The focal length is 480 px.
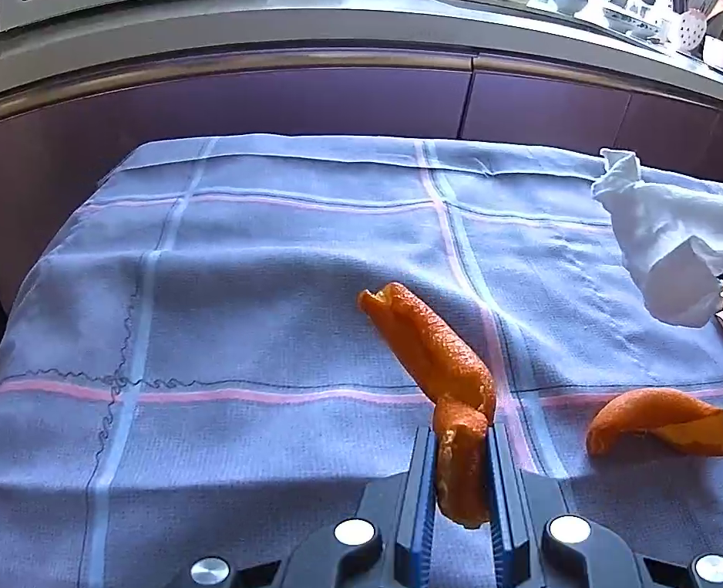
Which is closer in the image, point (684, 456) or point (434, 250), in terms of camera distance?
point (684, 456)

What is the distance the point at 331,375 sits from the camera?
0.647ft

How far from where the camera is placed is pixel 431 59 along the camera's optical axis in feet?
1.877

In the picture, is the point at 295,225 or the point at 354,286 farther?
the point at 295,225

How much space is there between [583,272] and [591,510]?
6.36 inches

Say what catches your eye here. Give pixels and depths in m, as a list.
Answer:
- long orange peel (434, 353): 0.137 m
- tablecloth (222, 299): 0.219 m

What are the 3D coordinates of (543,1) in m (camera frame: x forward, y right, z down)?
(1.064, 0.458, -0.826)

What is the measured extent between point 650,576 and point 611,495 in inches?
4.31

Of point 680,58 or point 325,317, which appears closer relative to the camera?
point 325,317

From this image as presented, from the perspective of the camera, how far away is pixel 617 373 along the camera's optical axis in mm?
207

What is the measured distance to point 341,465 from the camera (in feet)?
0.519

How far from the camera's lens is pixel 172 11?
0.477 metres

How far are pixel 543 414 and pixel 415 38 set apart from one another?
52.5 centimetres

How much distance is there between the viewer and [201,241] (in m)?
0.253

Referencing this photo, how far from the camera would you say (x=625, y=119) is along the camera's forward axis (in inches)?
28.65

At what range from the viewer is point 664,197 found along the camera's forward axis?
0.130 meters

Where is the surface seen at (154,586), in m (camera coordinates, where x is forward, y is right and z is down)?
(0.122, -0.072, 0.090)

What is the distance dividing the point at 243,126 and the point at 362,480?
50.2 cm
